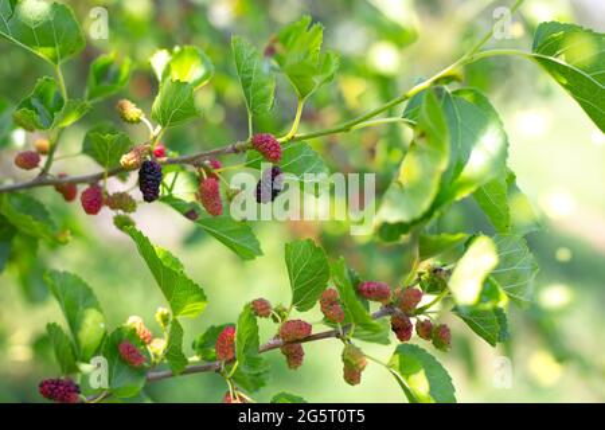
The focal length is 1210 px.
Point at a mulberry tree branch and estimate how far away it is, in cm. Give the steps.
Pixel: (265, 350)
Edge pixels: (147, 379), (397, 309)
Size in pixels = √((397 - 147)² + (379 - 309)²) = 260 px
Actual size ≈ 12.6 cm
Depth = focal length · actual size / size in pixels = 1210 · 12.6 / 260 = 58.6 cm
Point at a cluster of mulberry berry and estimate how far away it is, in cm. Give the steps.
Pixel: (291, 340)
Edge pixels: (292, 368), (296, 320)
Size in pixels = √((296 - 292)² + (368 - 320)²) = 48 px
Actual size ≈ 2.2 cm
Depth = focal length · actual size / size in pixels = 1210 · 2.2 / 48 = 55.5 cm
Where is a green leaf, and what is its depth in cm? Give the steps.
Pixel: (418, 169)
Edge pixels: (398, 230), (440, 106)
Size in pixels = √((440 - 398)² + (230 - 106)²) = 131 px
Actual size ≈ 5.2 cm
Depth = focal length · actual size / size in pixels = 1210 · 5.2 / 131 = 48.0 cm
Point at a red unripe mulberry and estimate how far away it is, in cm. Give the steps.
Pixel: (59, 390)
Edge pixels: (38, 386), (78, 394)
Size in pixels = √((78 - 38)² + (394 - 386)²) = 41 px
Actual size ≈ 2.1 cm
Depth = focal length · actual size / size in pixels = 1210 · 2.1 / 41 = 62.0 cm
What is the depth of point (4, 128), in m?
0.720
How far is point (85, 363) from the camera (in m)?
0.634
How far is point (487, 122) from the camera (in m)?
0.513
